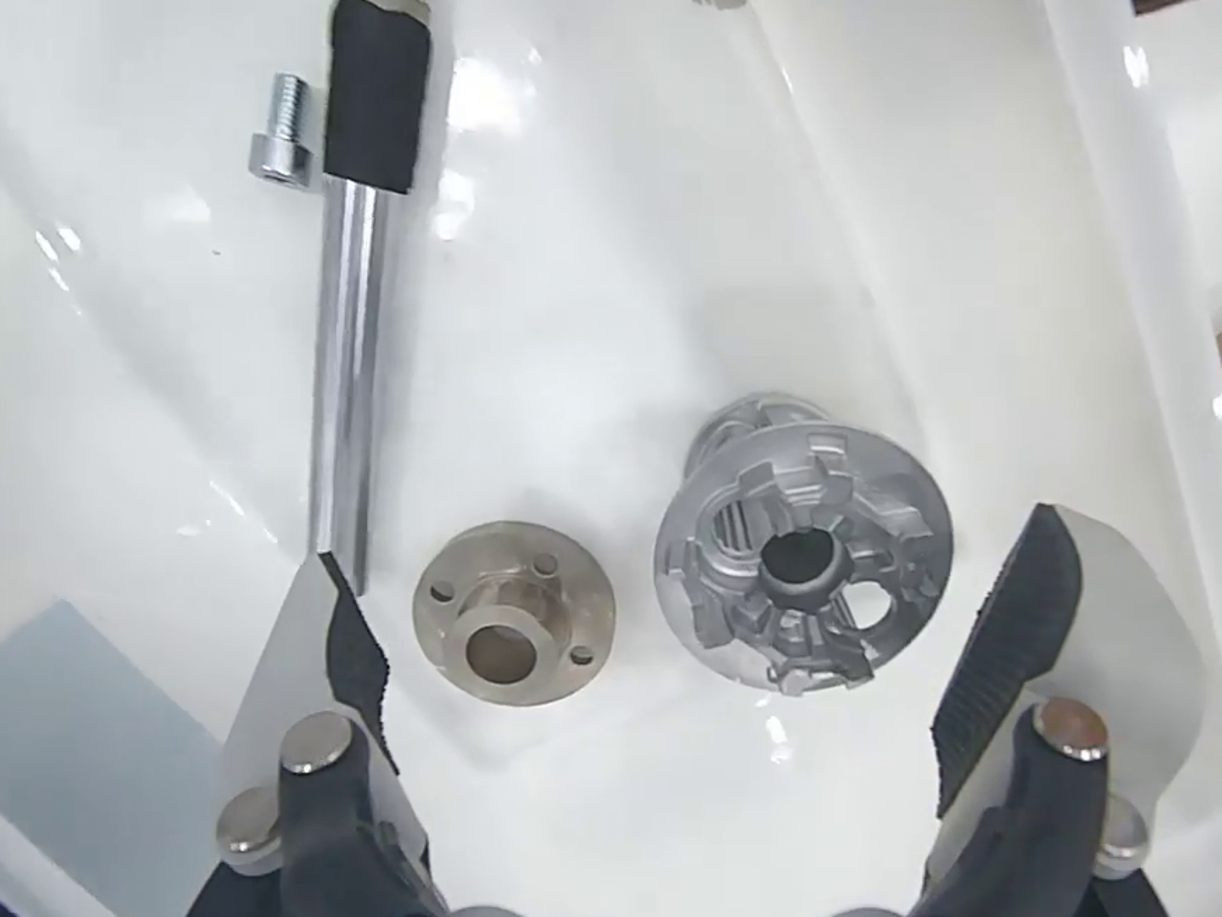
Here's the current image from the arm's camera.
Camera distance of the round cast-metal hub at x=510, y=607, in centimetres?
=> The camera sees the round cast-metal hub at x=510, y=607 at a depth of 18.2 centimetres.
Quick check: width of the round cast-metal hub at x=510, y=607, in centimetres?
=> The width of the round cast-metal hub at x=510, y=607 is 5.5 centimetres.
